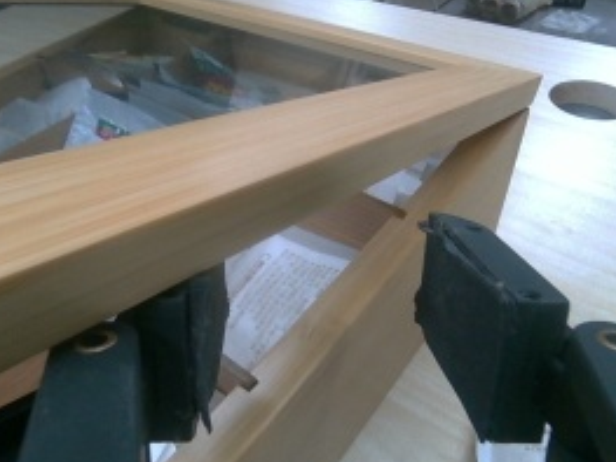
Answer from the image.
Q: quick q: the spot at pixel x=408, y=383 farther from cam than the spot at pixel x=139, y=207?
A: yes
Q: quick q: the spot at pixel x=614, y=130 farther from cam than the spot at pixel x=514, y=10?
A: no
Q: quick q: the spot at pixel x=282, y=249 farther from cam than the spot at pixel x=471, y=383?
A: yes
Q: what is distance of the spot at pixel x=596, y=188 to the camera
Answer in a sentence.
A: The camera is separated from the spot at pixel x=596, y=188 by 27.3 centimetres.
Q: how far apart the spot at pixel x=471, y=383 and the spot at pixel x=282, y=249
Answer in a sentence.
A: The 3D distance between the spot at pixel x=471, y=383 and the spot at pixel x=282, y=249 comes to 11.2 centimetres.
